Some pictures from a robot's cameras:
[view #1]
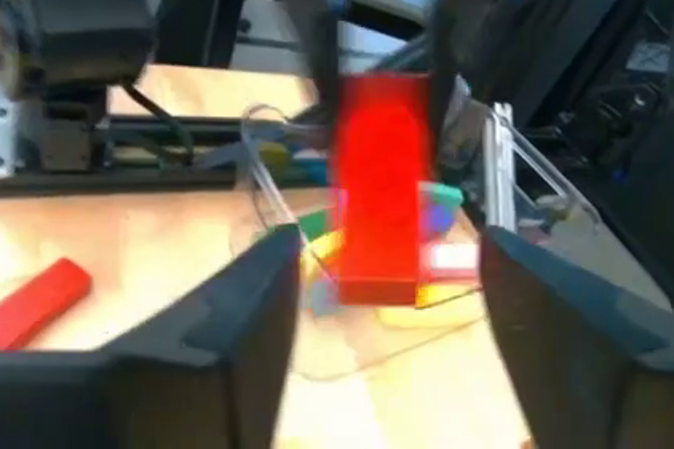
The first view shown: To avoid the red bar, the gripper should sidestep right.
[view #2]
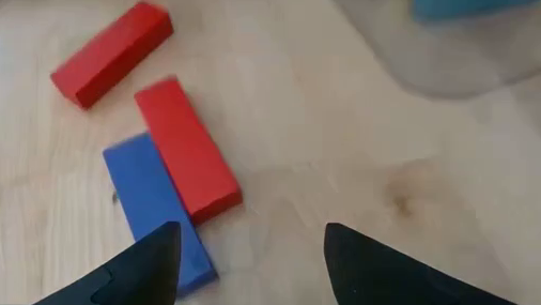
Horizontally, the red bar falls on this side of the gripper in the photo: left
